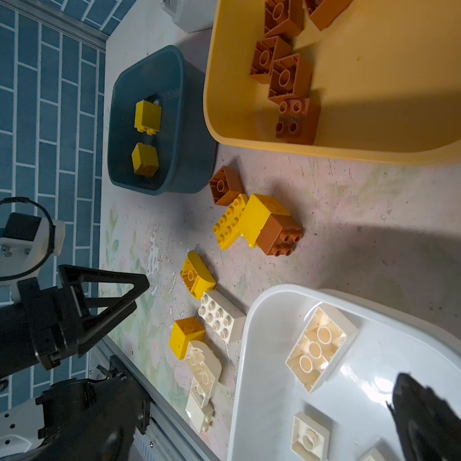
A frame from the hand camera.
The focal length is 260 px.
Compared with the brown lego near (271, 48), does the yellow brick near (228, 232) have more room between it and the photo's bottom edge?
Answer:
no
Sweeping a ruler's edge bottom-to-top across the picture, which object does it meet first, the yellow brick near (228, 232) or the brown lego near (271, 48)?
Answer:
the yellow brick
